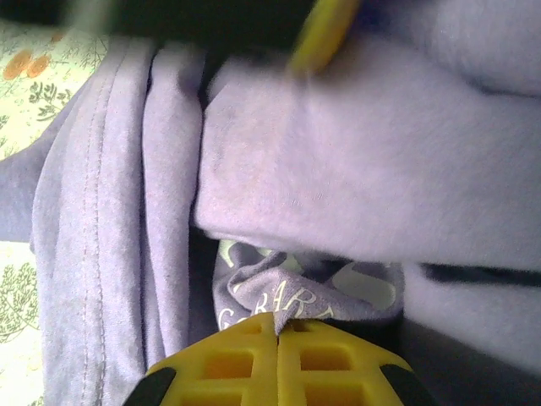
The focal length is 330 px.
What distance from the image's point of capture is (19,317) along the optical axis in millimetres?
200

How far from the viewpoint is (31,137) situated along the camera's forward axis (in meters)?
0.275

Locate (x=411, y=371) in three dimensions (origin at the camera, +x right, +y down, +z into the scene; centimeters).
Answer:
(2.6, 3.2, 6.1)

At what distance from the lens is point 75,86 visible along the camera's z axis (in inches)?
11.02

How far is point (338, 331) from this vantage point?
0.077m

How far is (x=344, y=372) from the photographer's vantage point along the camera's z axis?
0.061 m

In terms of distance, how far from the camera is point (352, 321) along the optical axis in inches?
3.31

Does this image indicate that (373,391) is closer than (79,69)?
Yes

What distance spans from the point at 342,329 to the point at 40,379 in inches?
7.21

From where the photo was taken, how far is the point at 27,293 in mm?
206

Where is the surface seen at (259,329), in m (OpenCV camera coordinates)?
(-0.003, 0.031, 0.081)

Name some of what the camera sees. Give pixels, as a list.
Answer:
- inside-out t-shirt [338,170]

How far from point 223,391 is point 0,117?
368 millimetres

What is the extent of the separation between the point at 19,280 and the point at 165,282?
17.4 centimetres

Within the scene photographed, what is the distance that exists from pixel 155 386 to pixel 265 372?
0.065 ft

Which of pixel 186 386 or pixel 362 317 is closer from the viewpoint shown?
pixel 186 386

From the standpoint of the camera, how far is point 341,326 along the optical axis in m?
0.085

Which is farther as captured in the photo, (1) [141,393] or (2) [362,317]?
(2) [362,317]
